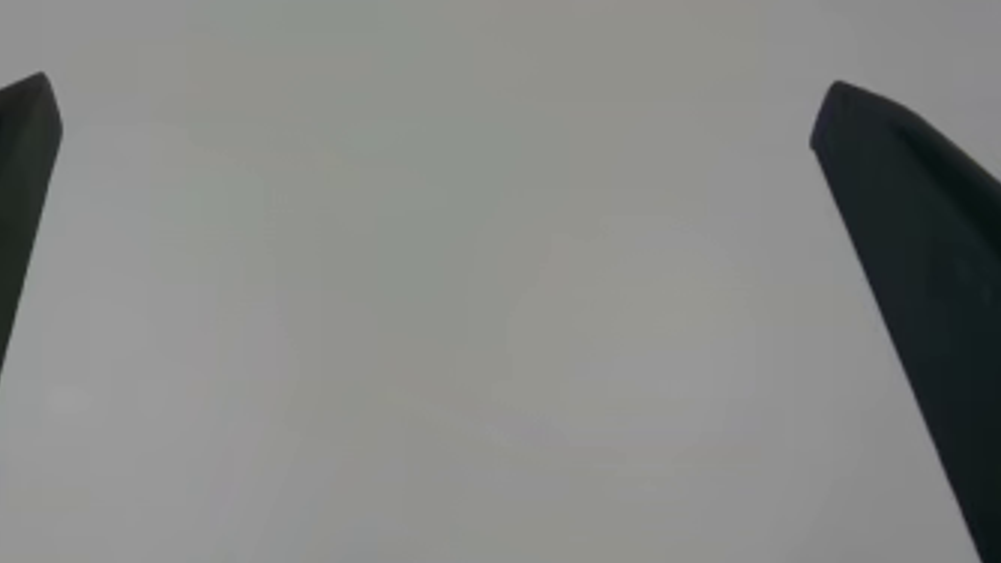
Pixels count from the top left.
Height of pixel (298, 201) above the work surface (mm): 0
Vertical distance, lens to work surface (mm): 221
